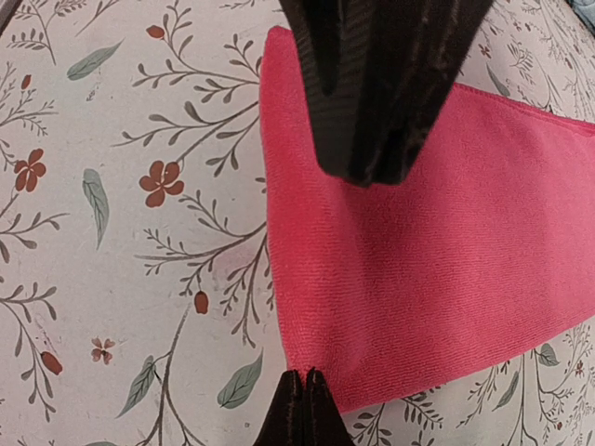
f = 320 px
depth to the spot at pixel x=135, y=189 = 11.1 cm
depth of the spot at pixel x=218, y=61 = 12.8 cm
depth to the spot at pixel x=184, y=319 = 10.8 cm
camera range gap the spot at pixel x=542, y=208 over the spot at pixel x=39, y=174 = 4.8 cm
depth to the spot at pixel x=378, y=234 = 11.7 cm
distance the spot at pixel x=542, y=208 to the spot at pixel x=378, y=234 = 11.8 cm
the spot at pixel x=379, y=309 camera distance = 11.1 cm
